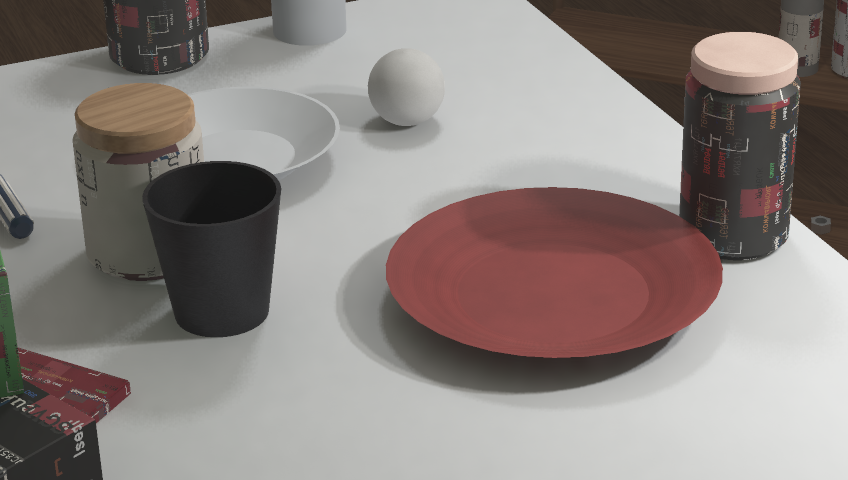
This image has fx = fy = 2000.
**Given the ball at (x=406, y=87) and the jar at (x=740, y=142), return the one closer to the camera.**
the jar

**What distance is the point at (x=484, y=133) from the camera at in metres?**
~1.5 m

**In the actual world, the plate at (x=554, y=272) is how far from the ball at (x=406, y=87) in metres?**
~0.2 m

